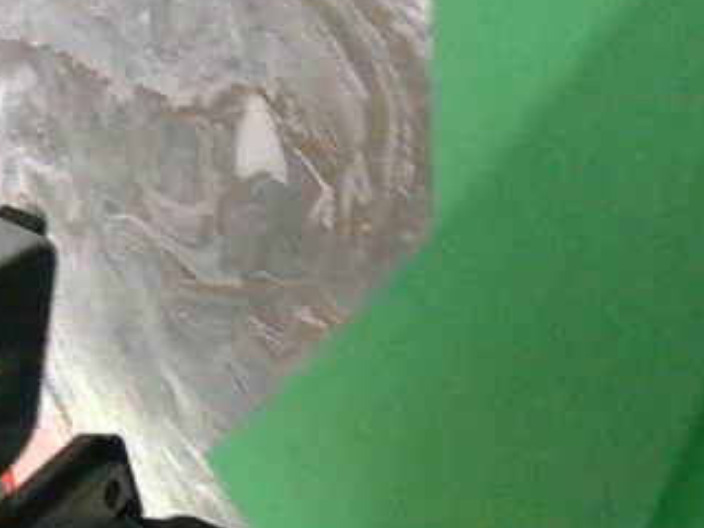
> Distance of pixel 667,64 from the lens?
9.6 centimetres
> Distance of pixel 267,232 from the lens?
17.9 centimetres
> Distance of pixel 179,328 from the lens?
22.3 centimetres
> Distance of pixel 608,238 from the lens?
10.3 centimetres
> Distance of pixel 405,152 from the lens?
13.8 centimetres
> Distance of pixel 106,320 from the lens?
27.2 centimetres
